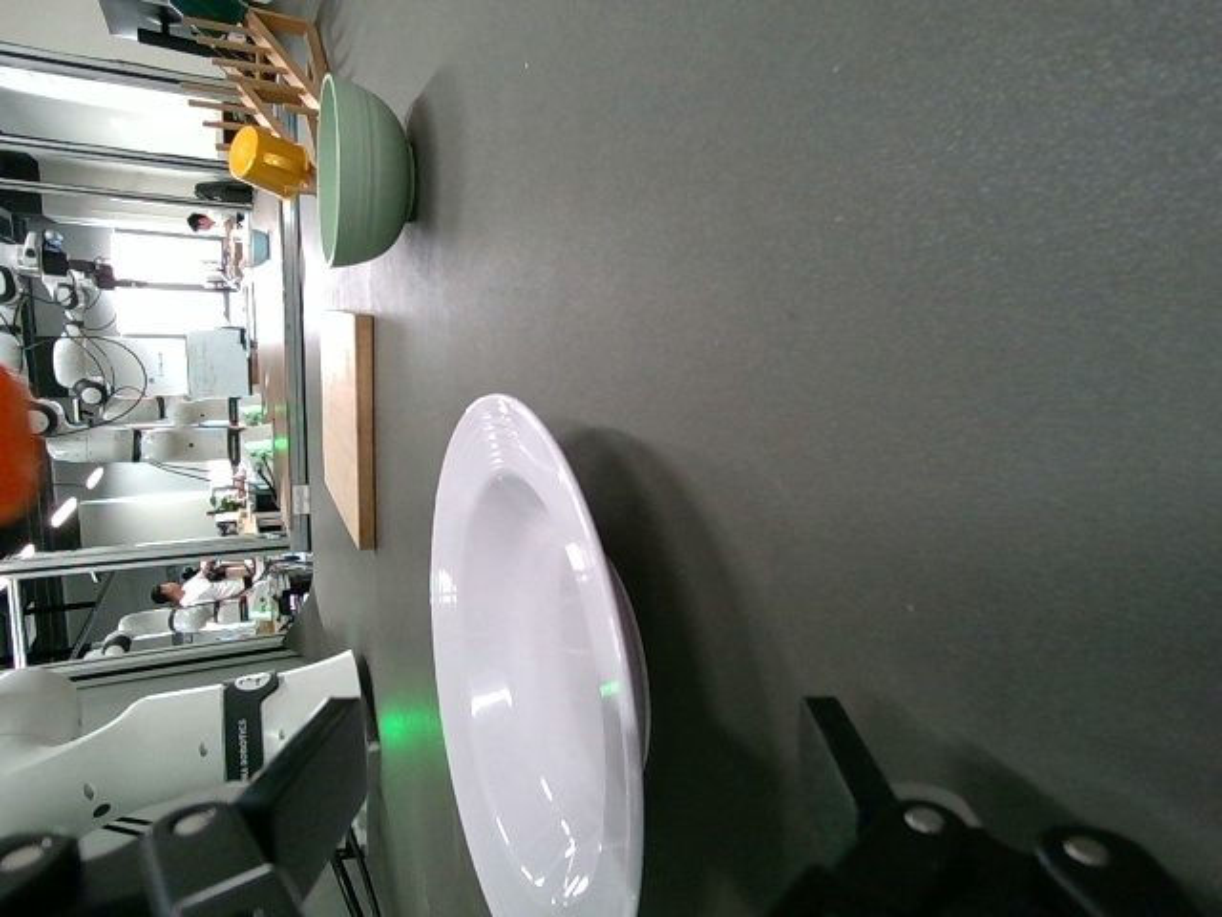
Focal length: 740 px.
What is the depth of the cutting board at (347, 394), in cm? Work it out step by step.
Real size ~ 23.8 cm
Endpoints: (346, 313), (349, 533)
Size in the image = sqrt((349 - 346)**2 + (533 - 313)**2) = 220 px
Depth = focal length * real size / size in the image = 740 * 23.8 / 220 = 80.1 cm
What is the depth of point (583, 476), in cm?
29.6
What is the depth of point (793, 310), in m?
0.183
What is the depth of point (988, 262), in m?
0.135
